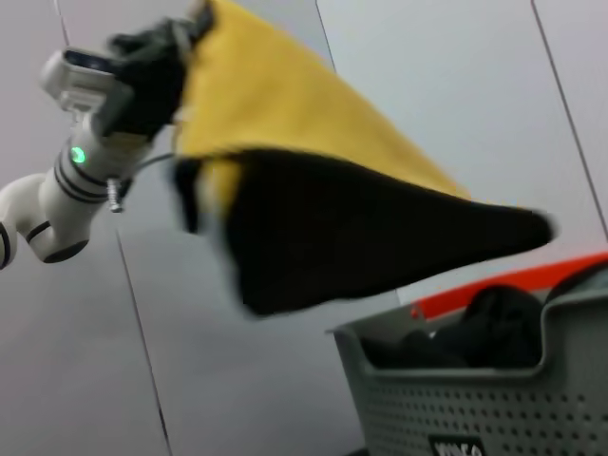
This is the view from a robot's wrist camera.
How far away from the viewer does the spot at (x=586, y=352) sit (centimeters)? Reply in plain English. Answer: From where the picture was taken, the spot at (x=586, y=352) is about 29.6 centimeters away.
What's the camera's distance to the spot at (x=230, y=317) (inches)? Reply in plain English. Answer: The spot at (x=230, y=317) is at a depth of 30.4 inches.
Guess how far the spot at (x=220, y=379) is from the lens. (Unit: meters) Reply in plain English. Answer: From the viewpoint of this photo, the spot at (x=220, y=379) is 0.752 meters away.
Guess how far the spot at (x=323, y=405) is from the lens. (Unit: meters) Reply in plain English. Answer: The distance from the camera to the spot at (x=323, y=405) is 0.803 meters.
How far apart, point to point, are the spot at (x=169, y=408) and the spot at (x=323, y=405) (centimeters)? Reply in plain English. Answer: The distance from the spot at (x=169, y=408) to the spot at (x=323, y=405) is 21.2 centimeters.
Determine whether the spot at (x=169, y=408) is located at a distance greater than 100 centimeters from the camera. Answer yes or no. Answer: No
